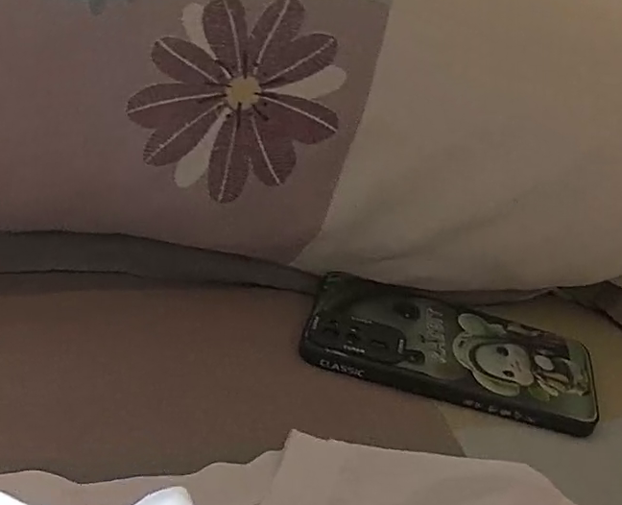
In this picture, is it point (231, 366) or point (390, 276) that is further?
point (390, 276)

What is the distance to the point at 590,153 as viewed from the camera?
37.8 centimetres

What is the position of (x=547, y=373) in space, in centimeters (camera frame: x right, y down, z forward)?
(12.5, 6.3, 36.1)

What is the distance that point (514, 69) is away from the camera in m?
0.37

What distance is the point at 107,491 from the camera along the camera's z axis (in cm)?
25.3

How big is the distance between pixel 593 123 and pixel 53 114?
28.9cm

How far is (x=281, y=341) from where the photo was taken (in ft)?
1.18

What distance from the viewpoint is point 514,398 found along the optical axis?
0.34m

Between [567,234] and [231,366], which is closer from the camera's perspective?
[231,366]

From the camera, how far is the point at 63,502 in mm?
242

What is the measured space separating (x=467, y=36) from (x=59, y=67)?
0.21 m

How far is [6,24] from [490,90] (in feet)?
0.83

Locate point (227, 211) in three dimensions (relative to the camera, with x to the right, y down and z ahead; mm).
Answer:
(-43, -21, 364)

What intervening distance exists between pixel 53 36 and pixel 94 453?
0.20 m

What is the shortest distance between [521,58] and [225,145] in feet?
0.55

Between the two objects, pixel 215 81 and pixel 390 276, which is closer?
pixel 215 81

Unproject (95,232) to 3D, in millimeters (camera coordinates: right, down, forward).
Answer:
(-118, -13, 380)

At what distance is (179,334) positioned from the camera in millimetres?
352

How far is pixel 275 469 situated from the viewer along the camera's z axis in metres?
0.28

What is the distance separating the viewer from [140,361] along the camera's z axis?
32.9cm

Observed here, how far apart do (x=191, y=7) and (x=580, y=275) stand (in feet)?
0.87
